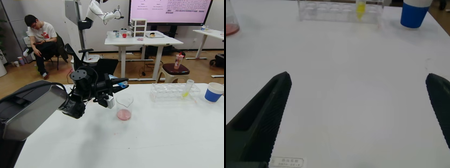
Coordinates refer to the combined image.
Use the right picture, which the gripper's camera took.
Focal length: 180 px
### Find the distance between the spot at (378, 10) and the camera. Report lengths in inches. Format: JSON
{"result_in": 21}

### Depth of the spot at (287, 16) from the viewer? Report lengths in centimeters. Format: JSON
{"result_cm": 54}

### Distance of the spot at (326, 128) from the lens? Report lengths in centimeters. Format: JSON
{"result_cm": 25}

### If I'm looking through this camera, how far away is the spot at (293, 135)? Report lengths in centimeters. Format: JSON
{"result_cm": 24}

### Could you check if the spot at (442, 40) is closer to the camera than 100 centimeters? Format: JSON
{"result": true}

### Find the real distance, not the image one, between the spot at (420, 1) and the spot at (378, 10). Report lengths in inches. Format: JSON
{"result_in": 5}

